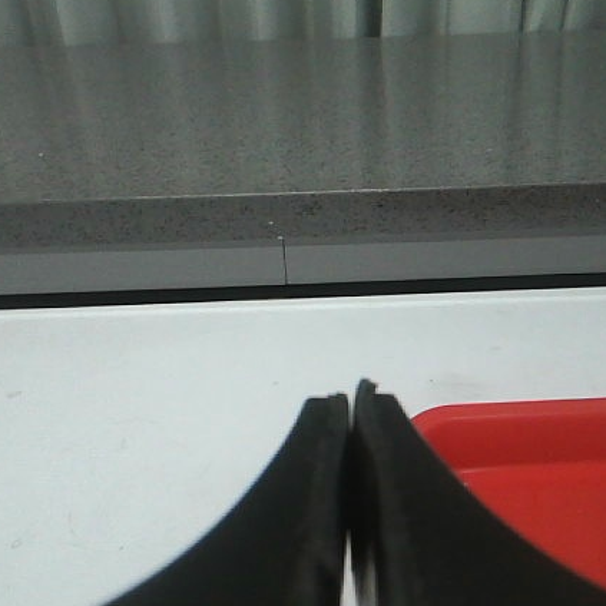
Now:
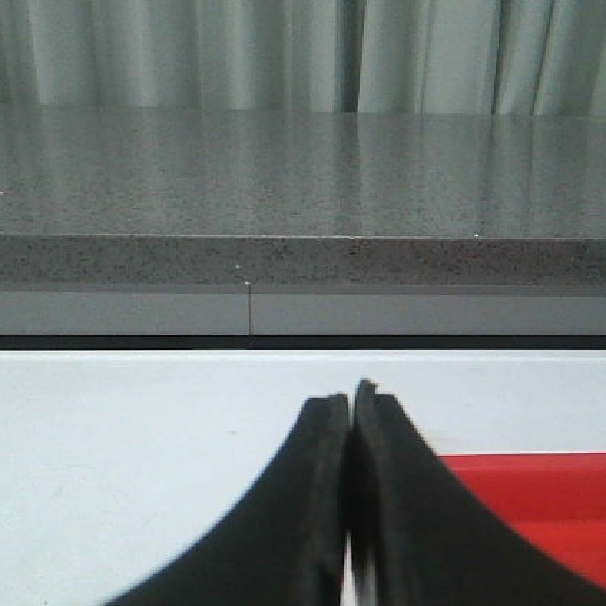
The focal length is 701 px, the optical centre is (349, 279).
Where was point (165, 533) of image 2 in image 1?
[221, 481]
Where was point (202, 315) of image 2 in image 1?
[240, 269]
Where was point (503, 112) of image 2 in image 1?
[531, 29]
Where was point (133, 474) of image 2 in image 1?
[188, 426]
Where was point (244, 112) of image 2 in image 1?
[267, 44]
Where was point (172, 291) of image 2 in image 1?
[210, 248]
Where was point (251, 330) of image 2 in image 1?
[287, 280]
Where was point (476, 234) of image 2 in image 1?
[501, 180]
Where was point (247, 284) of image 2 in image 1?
[280, 238]
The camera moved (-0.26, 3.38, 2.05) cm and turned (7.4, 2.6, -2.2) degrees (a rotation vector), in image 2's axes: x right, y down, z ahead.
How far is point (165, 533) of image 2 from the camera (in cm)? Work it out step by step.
Same point in image 1: (221, 481)
Lens distortion: small
With the camera's turn undone = (221, 481) rotated by (-7.4, -2.6, 2.2) degrees = (171, 580)
Parallax in y = 580 - 533 = 47 px
Pixels from centre = 580 - 279 = 301 px
Depth = (focal length * move down - pixels from centre * move ahead) / parallax = (701 * 3.38 - 301 * 2.05) / 47 = (2369.38 - 617.05) / 47 = 1752.33 / 47 = 37.3 cm
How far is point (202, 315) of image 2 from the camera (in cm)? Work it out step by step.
Same point in image 1: (240, 269)
Lens distortion: small
With the camera's turn undone = (240, 269) rotated by (-7.4, -2.6, 2.2) degrees = (205, 355)
Parallax in y = 355 - 315 = 40 px
Pixels from centre = 355 - 279 = 76 px
Depth = (focal length * move down - pixels from centre * move ahead) / parallax = (701 * 3.38 - 76 * 2.05) / 40 = (2369.38 - 155.8) / 40 = 2213.58 / 40 = 55.3 cm
